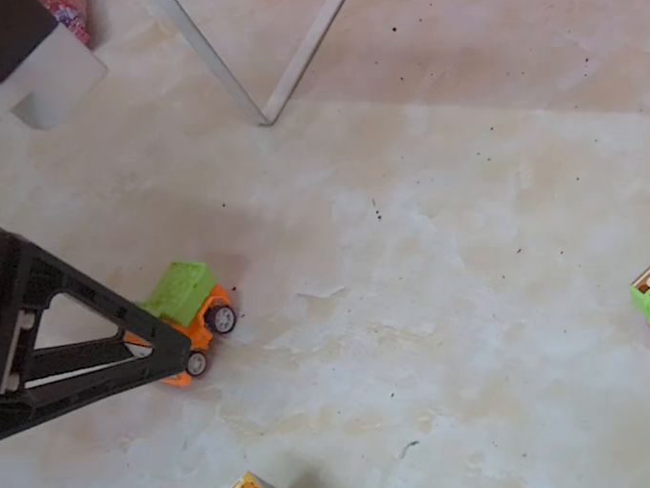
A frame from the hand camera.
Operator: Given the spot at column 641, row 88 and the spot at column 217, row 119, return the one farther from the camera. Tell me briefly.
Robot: The spot at column 217, row 119, by depth.
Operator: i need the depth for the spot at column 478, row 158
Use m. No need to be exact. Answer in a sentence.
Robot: It's roughly 0.32 metres from the lens.
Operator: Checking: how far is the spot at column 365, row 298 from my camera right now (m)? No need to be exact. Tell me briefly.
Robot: Roughly 0.31 metres from the viewpoint.
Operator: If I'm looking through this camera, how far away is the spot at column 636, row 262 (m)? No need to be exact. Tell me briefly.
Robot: 0.24 metres.
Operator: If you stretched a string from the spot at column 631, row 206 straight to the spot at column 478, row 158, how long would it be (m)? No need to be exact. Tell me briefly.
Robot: About 0.08 metres, straight-line.
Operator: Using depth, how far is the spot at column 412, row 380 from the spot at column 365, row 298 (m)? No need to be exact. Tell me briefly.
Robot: Best guess: 0.05 metres.
